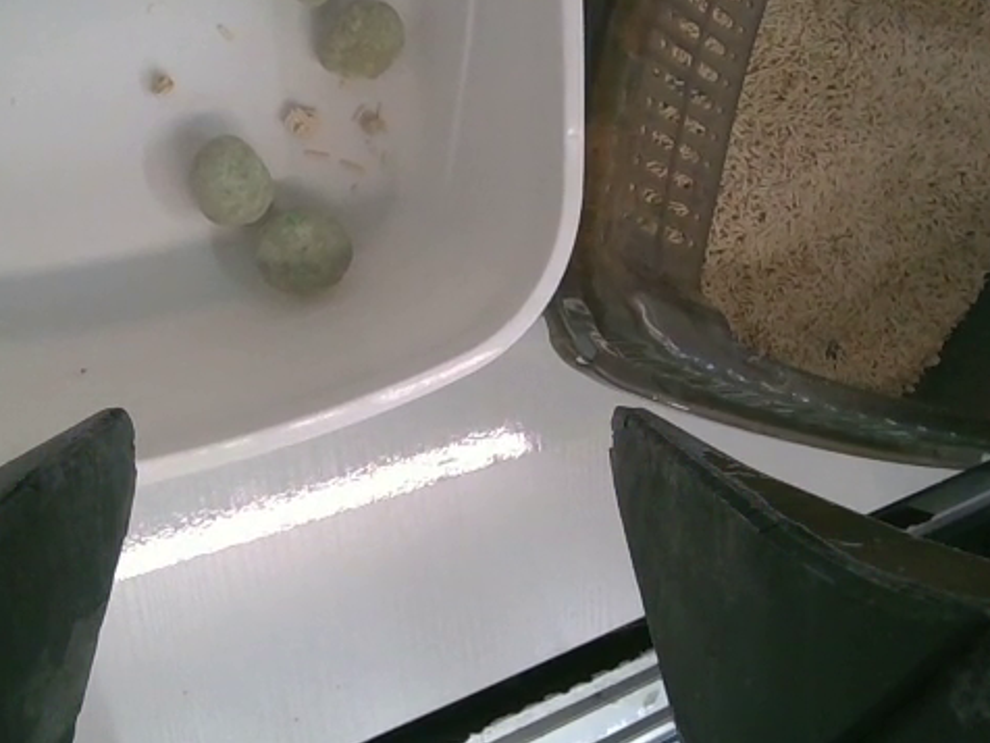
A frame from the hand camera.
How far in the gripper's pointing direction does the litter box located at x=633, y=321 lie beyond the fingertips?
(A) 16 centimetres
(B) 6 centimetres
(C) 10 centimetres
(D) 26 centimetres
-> C
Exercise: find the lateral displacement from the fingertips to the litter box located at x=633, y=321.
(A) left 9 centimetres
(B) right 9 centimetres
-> B
